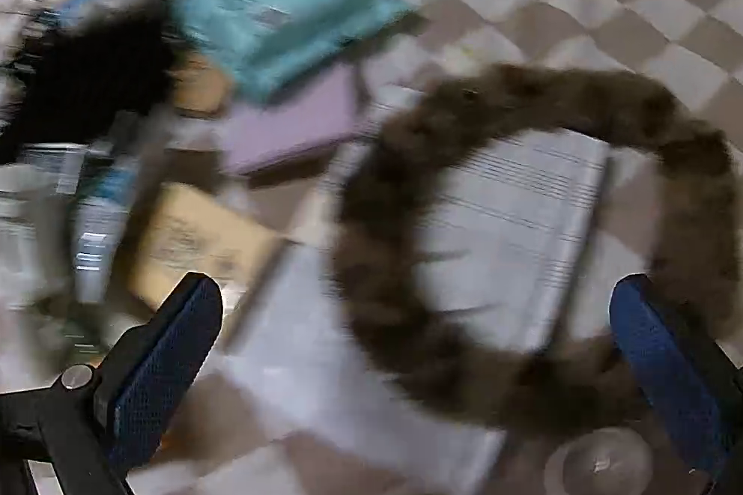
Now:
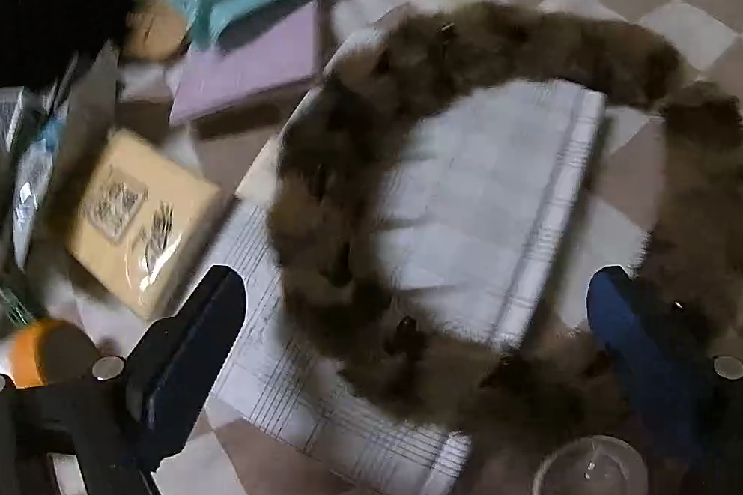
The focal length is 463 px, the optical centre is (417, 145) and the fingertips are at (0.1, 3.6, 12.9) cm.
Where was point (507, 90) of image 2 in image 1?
[522, 141]
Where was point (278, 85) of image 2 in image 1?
[323, 141]
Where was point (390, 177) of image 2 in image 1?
[426, 220]
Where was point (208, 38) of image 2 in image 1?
[253, 96]
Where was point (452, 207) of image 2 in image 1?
[478, 243]
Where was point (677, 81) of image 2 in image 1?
[673, 121]
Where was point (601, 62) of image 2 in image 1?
[605, 110]
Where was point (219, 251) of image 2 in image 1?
[275, 287]
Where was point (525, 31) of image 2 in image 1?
[538, 88]
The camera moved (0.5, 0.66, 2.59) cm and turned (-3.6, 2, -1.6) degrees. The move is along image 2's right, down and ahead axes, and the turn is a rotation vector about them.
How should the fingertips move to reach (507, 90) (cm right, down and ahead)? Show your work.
Match in image 1: (522, 141)
Lens distortion: small
Corrected for the turn = (522, 141) rotated by (3.6, -2, 1.6) degrees = (506, 115)
Disparity in y = 115 − 90 = 25 px
Pixels from centre = 115 − 145 = -30 px
Depth = (focal length × move down − pixels from centre × move ahead) ÷ disparity = (463 × 0.66 − (-30) × 2.59) ÷ 25 = (305.58 − (-77.7)) ÷ 25 = 383.28 ÷ 25 = 15.3 cm
Right of the camera = (x − centre x) × depth ÷ focal length = (507 − 417) × 15.3 ÷ 463 = 3.0 cm
Down from the camera = (y − centre y) × depth ÷ focal length = (90 − 145) × 15.3 ÷ 463 = -1.8 cm
From the fingertips = (right, down, depth) − fingertips = (3.0, -1.8, 15.3) − (0.1, 3.6, 12.9) = (2.9, -5.4, 2.4) cm
Between the fingers? no
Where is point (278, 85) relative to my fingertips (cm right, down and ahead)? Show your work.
Match in image 1: (323, 141)
Lens distortion: too large to triangulate
Depth by eye ≈ 16.5 cm
Right of the camera ≈ -5.1 cm
Down from the camera ≈ -2.2 cm
From the fingertips = (right, down, depth) − fingertips = (-5.1, -2.2, 16.5) − (0.1, 3.6, 12.9) = (-5.2, -5.8, 3.6) cm
Between the fingers? no
